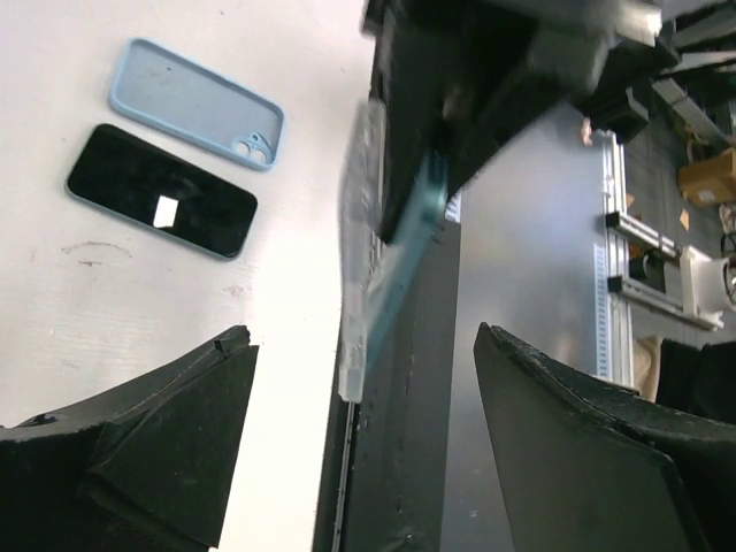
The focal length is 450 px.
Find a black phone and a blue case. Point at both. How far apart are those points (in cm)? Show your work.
Black phone: at (131, 178), depth ≈ 37.2 cm
Blue case: at (162, 91), depth ≈ 40.1 cm
Offset in the image plane ≈ 8.6 cm
Depth offset = 40.1 - 37.2 = 2.9 cm
Total distance = √(offset in the image plane² + depth offset²) = √(8.6² + 2.9²) = 9.1 cm
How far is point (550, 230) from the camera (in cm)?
72.7
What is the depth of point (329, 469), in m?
0.441
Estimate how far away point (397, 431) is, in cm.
48.9
